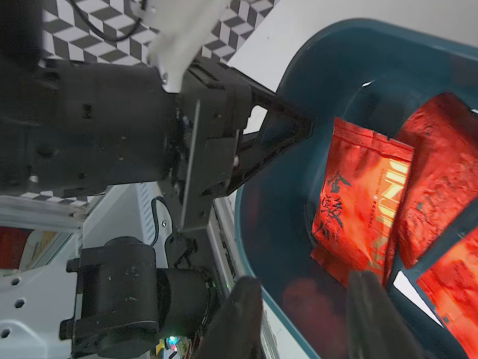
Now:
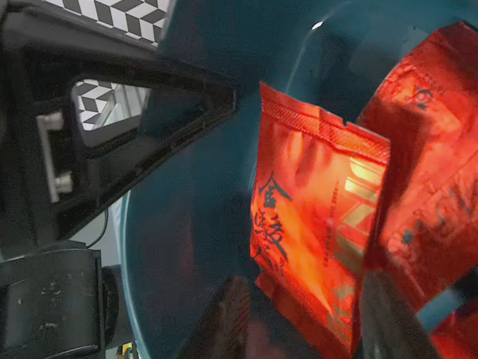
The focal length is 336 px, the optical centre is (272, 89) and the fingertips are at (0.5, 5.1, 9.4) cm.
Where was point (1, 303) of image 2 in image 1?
[95, 278]
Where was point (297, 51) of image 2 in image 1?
[348, 100]
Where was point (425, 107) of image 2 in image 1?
[430, 134]
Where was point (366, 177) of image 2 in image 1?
[400, 169]
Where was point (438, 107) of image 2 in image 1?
[437, 134]
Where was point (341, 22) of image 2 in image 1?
[375, 86]
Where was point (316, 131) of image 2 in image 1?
[369, 145]
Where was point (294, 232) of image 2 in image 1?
[350, 207]
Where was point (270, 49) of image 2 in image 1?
[334, 98]
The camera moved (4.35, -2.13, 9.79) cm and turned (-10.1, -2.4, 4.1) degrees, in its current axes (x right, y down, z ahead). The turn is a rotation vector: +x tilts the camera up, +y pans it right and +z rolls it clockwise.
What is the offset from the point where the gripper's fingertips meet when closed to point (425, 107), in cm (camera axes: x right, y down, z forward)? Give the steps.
In image 1: (430, 134)
Lens distortion: small, but non-square pixels can throw off triangulation
Depth by eye ≈ 10.9 cm
Right of the camera = (x - centre x) × depth / focal length = (425 - 272) × 10.9 / 336 = 5.0 cm
Down from the camera = (y - centre y) × depth / focal length = (107 - 89) × 10.9 / 336 = 0.6 cm
From the fingertips = (right, down, depth) - fingertips = (5.0, 0.6, 10.9) - (0.5, 5.1, 9.4) = (4.5, -4.5, 1.5) cm
Would the fingertips close on that exact spot? no
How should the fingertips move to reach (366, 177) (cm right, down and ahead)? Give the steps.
In image 1: (400, 169)
Lens distortion: small
With the camera's turn undone = (400, 169) rotated by (10.1, 2.4, -4.1) degrees = (416, 99)
Shift in y = 99 - 177 = -78 px
Pixels from centre = 99 - 89 = 10 px
Depth = (focal length × move down - pixels from centre × move ahead) / shift = (336 × (-2.13) - 10 × 9.79) / (-78) = (-715.68 - 97.9) / (-78) = -813.58 / (-78) = 10.4 cm
Right of the camera ≈ 2.9 cm
Down from the camera ≈ 2.5 cm
From the fingertips = (right, down, depth) - fingertips = (2.9, 2.5, 10.4) - (0.5, 5.1, 9.4) = (2.4, -2.6, 1.0) cm
Would the fingertips close on that exact spot? no
